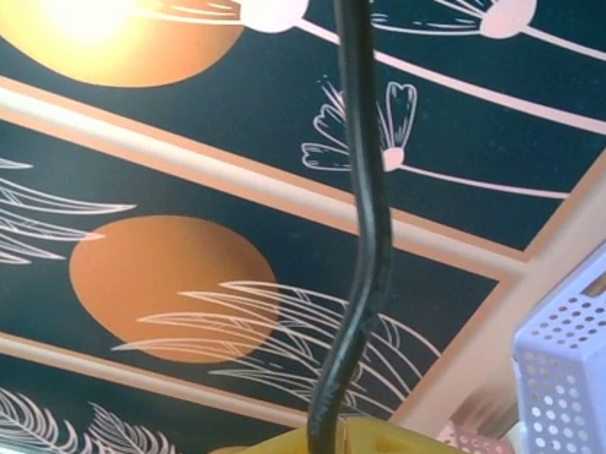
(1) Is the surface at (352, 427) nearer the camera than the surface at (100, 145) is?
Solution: yes
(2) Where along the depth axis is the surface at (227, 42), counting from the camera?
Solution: 44.7 centimeters
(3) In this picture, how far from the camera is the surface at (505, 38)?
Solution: 42.3 centimeters
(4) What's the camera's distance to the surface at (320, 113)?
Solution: 47.7 centimeters
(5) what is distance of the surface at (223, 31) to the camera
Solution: 44.1 centimeters
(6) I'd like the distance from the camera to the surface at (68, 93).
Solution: 48.7 centimeters
